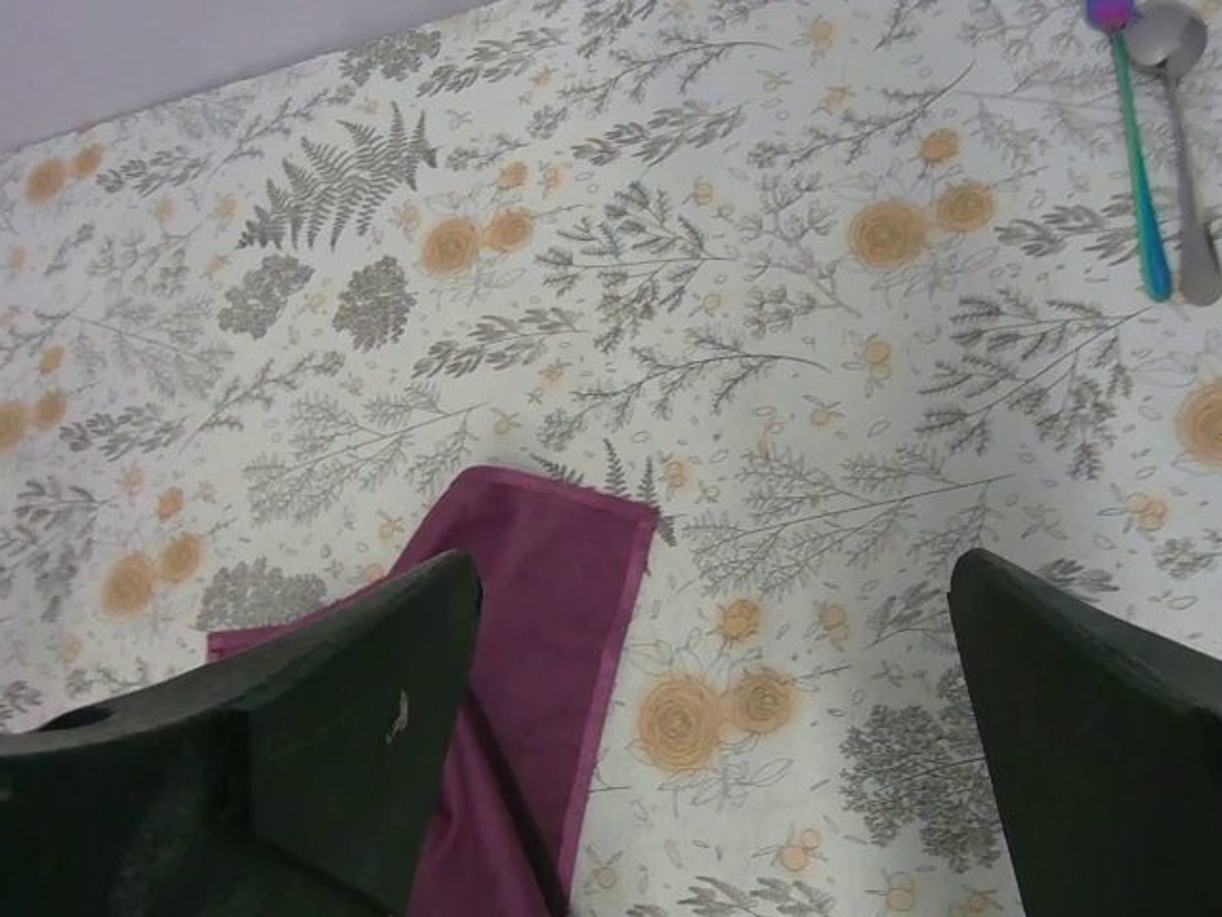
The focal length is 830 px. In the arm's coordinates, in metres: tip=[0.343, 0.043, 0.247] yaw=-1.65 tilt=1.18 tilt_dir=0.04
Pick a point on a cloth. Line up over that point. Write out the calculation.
Cloth: pixel (556, 535)
Where the gripper would land: (871, 655)
Error right in the picture ~ -0.158 m
Error up in the picture ~ 0.063 m
Picture right, in the arm's axes = (cos(yaw), sin(yaw)) = (cos(-1.65), sin(-1.65)) = (-0.079, -0.997)
Picture up, in the arm's axes = (-sin(yaw), cos(yaw)) = (0.997, -0.079)
Move = error right * picture right + error up * picture up = -0.158 * (-0.079, -0.997) + 0.063 * (0.997, -0.079) = (0.075, 0.153) m
New position = tip + move = (0.343, 0.043) + (0.075, 0.153) = (0.418, 0.196) m
Length of the move = sqrt(0.075**2 + 0.153**2) = 0.170 m
Lined up to begin with (within 0.02 m)? 0.170 >= 0.02, so no
